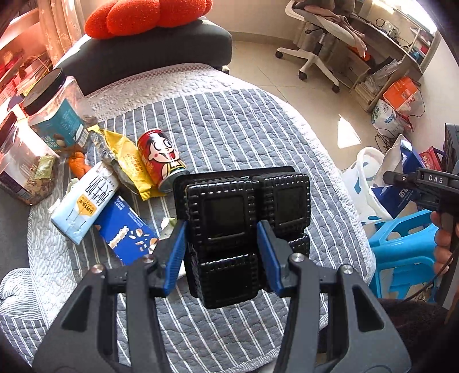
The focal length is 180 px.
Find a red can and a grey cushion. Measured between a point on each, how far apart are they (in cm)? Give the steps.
Red can: at (161, 159), depth ≈ 22.3 cm
Grey cushion: at (96, 64), depth ≈ 29.3 cm
Gap in the image plane ≈ 36.6 cm
Depth gap = 29.3 - 22.3 = 7.0 cm
Straight-line distance = sqrt(gap in the image plane^2 + depth gap^2) = sqrt(36.6^2 + 7.0^2) = 37.3 cm
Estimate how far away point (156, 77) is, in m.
0.36
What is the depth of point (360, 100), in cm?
102.4
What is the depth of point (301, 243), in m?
0.13
